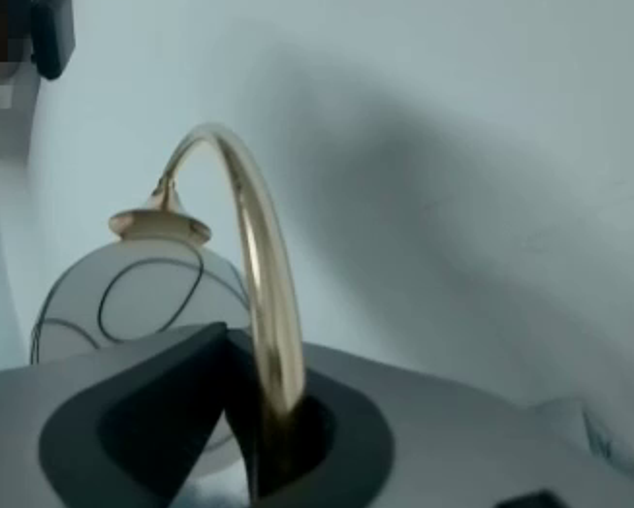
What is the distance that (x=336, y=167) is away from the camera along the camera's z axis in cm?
34.4

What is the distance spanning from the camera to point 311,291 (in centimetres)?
40.6

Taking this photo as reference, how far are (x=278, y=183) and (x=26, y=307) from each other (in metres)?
2.312

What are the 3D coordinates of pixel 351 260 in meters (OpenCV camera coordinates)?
(0.042, 0.008, 0.366)

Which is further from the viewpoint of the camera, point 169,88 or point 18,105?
point 18,105

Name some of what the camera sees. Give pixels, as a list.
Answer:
- curved brass arch (268, 254)

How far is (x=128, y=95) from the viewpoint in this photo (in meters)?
0.541

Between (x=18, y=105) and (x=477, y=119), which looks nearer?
(x=477, y=119)

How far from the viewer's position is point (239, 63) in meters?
0.367

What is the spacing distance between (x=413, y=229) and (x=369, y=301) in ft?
0.331

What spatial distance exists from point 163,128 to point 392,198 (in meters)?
0.460

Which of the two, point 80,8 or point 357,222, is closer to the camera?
point 357,222

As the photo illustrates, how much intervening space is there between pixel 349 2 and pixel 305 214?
26.7 cm

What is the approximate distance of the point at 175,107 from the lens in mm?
462

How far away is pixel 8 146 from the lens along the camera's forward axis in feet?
4.950

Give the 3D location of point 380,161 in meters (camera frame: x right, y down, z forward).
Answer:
(0.073, -0.097, 0.318)

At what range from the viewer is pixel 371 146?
12.52 inches

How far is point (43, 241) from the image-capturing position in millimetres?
1437
